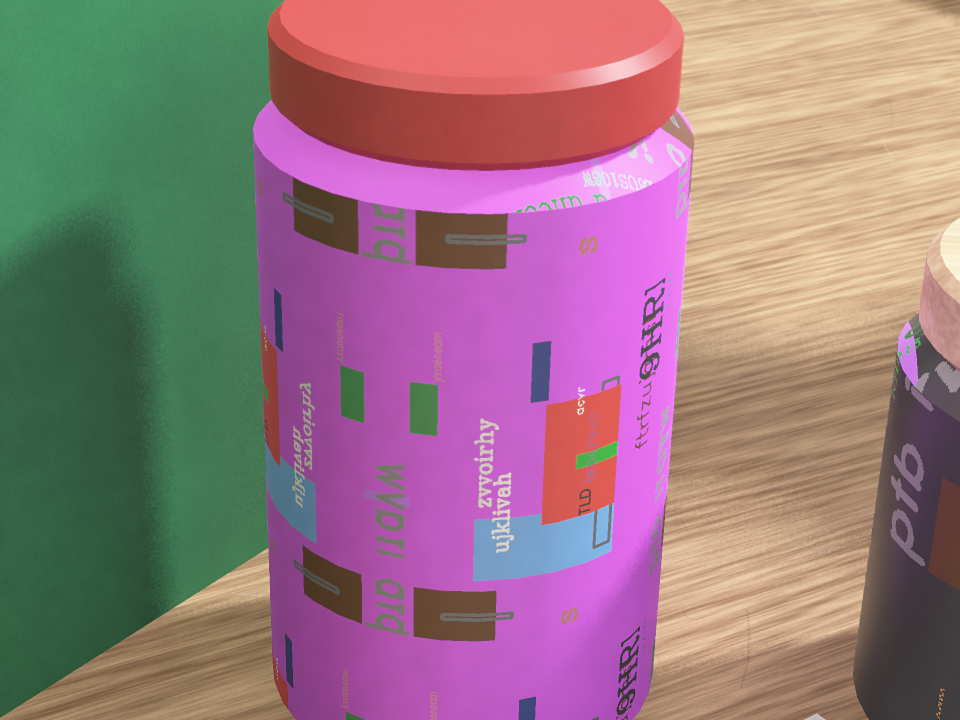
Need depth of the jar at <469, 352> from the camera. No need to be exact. 299 mm
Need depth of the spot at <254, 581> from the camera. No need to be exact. 404 mm
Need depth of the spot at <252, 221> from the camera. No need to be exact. 379 mm
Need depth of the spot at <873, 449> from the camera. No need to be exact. 460 mm
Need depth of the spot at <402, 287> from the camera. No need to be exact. 295 mm
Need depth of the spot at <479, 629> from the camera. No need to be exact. 324 mm
